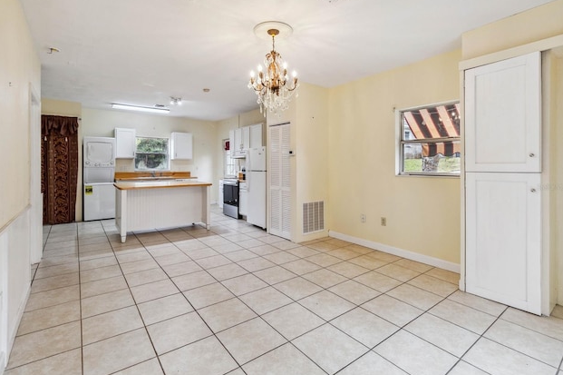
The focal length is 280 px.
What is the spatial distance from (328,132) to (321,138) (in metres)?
0.21

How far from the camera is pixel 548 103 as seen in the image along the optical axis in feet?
7.80

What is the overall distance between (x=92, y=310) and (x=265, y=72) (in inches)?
136

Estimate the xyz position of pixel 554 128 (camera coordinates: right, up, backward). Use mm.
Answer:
(2412, 522, -2505)

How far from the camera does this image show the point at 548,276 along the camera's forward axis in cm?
241

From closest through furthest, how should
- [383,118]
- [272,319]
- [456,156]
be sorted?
[272,319]
[456,156]
[383,118]

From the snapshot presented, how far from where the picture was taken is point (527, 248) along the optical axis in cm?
244

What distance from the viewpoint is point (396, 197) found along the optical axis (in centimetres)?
395

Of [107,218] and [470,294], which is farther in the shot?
[107,218]

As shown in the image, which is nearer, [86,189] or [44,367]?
[44,367]

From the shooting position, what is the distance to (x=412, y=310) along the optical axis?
97.0 inches

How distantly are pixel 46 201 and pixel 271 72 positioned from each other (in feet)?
19.1

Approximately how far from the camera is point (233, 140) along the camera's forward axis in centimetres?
716

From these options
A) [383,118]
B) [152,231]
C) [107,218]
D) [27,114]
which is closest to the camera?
[27,114]

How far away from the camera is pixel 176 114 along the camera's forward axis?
7.47m

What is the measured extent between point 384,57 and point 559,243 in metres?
2.64

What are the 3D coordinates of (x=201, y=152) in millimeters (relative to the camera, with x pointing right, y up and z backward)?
(-2407, 1042, -8463)

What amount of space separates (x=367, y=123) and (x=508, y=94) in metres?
1.88

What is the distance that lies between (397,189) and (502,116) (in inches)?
61.8

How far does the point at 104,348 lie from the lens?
1.94 metres

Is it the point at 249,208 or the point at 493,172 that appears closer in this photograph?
the point at 493,172

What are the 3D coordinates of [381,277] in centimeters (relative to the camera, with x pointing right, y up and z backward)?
(113, -101, -319)

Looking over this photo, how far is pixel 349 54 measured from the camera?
3.43 meters
